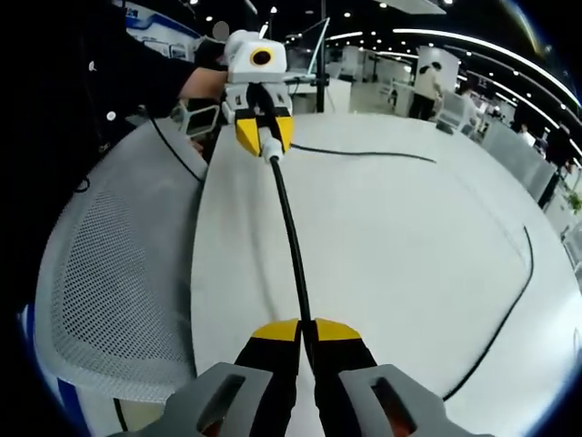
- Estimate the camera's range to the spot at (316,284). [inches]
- 7.8 inches
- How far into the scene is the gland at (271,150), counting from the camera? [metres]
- 0.176 metres
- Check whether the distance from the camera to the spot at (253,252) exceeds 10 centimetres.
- yes
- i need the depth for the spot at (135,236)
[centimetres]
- 16.6 centimetres
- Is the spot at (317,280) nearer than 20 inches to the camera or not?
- yes
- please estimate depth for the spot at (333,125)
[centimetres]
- 53.0 centimetres
